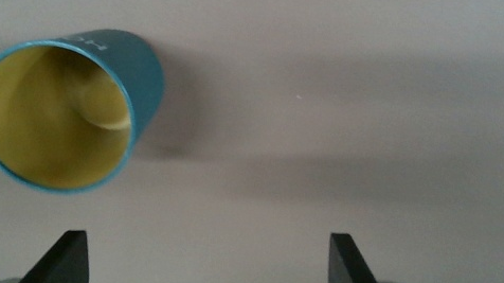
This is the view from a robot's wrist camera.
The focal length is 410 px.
If the image were rotated by four quarter turns, would the cup sit on the left or right?

left

To get the cup out of the picture by the longest sideways route, do I slide it right or left?

right

